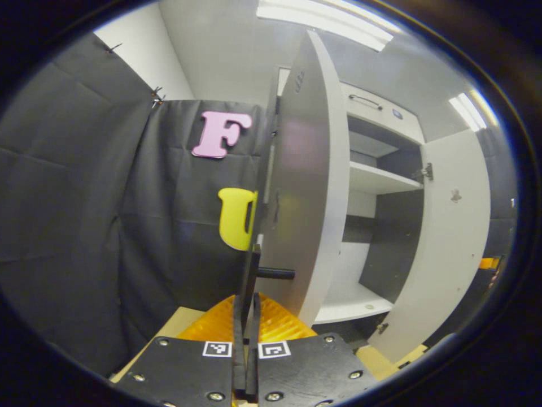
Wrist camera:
What's the z-distance of point (x=112, y=285) from the camera (inches)?
21.2
Estimate the camera's range to point (x=217, y=103). Use inches.
35.0
For this image, determine the depth of point (x=199, y=229). Use inches.
30.7
